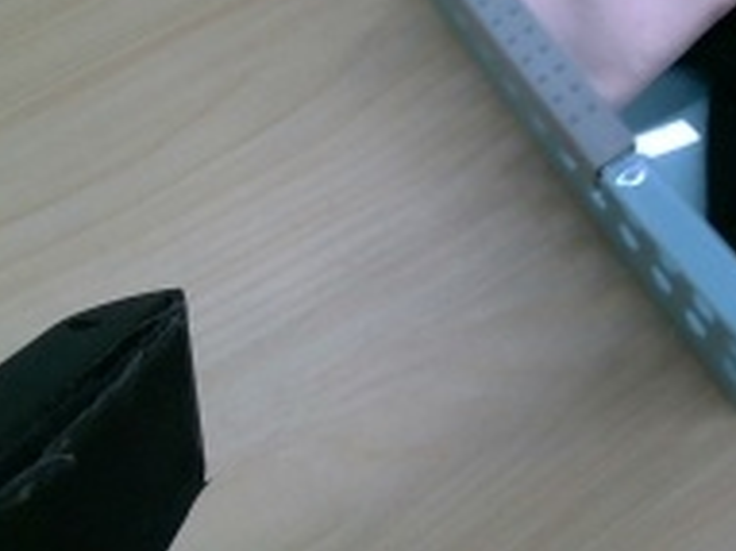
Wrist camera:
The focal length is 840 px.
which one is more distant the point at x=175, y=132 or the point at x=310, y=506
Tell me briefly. The point at x=175, y=132 is deeper.
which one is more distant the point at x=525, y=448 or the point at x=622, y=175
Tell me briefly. The point at x=525, y=448 is deeper.
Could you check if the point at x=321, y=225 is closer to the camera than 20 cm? no
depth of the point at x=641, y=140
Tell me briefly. Roughly 25 cm from the viewpoint.
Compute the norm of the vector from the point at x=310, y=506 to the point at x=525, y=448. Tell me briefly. Approximately 6 cm.
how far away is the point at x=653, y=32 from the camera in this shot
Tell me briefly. Around 24 cm.
